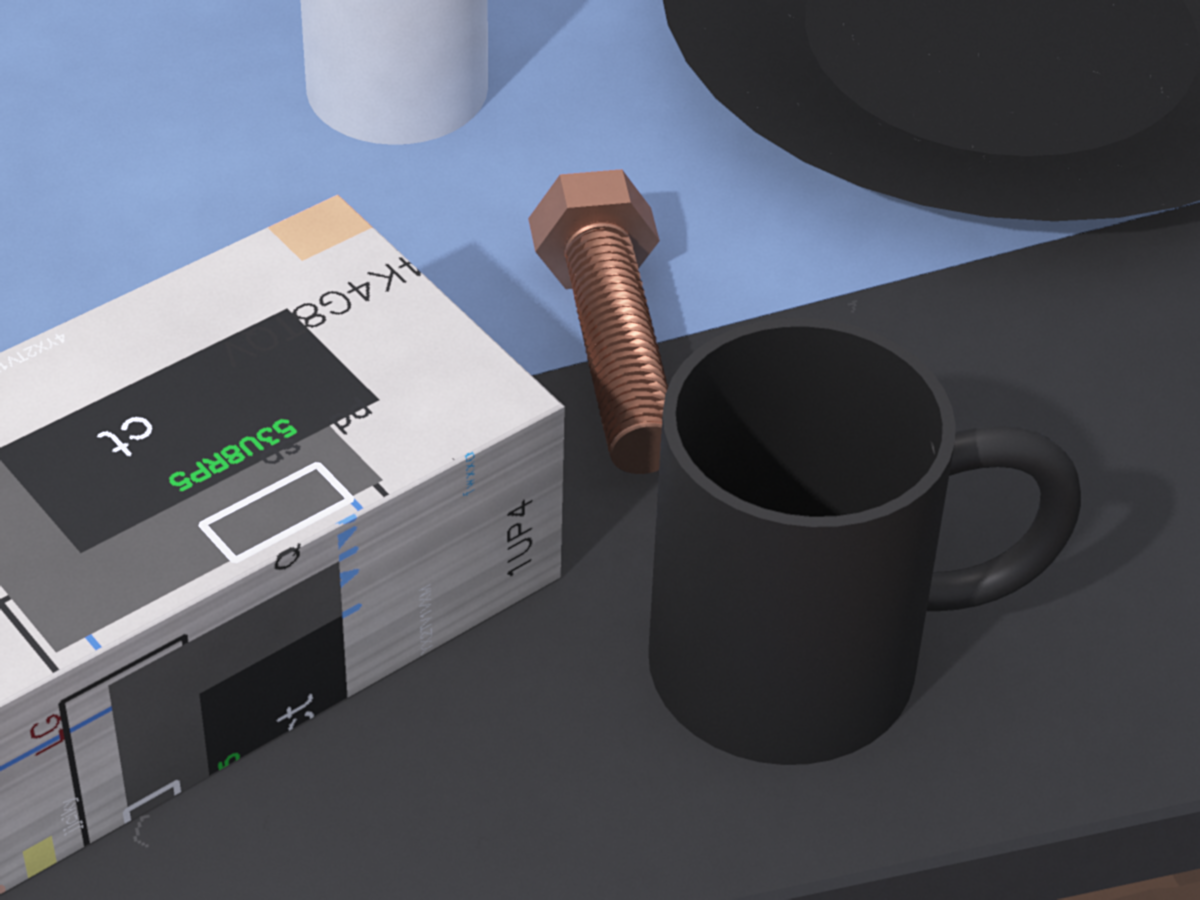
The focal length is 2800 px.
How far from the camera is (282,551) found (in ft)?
2.129

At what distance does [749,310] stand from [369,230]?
0.130 m

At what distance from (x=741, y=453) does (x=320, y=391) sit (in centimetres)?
10.6

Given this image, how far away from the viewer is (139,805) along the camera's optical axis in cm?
67.2

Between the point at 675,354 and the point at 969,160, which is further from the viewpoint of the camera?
the point at 969,160

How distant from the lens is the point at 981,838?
2.223 feet

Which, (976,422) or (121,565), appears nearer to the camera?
(121,565)

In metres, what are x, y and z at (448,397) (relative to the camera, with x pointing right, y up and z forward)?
(-0.037, 0.013, 0.685)

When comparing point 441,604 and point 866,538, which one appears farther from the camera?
point 441,604

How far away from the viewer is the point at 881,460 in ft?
2.277

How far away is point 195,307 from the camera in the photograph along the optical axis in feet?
2.314

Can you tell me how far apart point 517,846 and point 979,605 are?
0.433 feet

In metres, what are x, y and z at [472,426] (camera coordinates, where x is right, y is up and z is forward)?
(-0.031, 0.006, 0.679)

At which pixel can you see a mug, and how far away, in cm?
(818, 593), 64.5 cm

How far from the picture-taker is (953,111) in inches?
33.97

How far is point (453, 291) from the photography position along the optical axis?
80.7cm

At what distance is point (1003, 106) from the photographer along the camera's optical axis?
86.5cm

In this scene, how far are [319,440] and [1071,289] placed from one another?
25.2 centimetres
